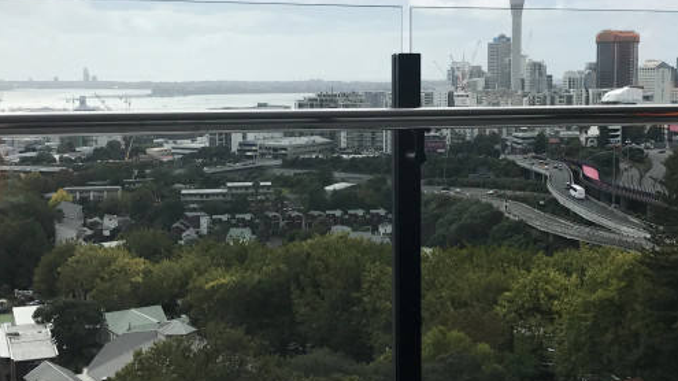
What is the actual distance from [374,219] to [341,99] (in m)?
0.24

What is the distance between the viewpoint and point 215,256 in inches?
67.0

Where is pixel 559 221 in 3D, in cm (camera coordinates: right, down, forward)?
(44, 6, 188)

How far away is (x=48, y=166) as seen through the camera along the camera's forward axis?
1.59 meters

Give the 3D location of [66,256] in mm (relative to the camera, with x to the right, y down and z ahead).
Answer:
(-453, 110, 1618)

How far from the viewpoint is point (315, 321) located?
1.79 metres

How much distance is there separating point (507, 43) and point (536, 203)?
318 mm

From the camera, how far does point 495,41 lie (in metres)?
1.83

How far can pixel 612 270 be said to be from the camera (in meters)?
1.98

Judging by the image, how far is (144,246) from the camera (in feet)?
5.44

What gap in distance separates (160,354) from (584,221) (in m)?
0.86

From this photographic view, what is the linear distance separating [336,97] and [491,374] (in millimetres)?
621

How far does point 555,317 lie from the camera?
190 cm

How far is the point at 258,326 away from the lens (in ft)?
5.69

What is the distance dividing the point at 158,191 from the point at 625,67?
3.26ft

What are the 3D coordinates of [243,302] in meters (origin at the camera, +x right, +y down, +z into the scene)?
(-0.17, 0.20, 1.72)

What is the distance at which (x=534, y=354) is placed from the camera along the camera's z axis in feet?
6.09

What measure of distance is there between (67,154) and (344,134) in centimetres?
48
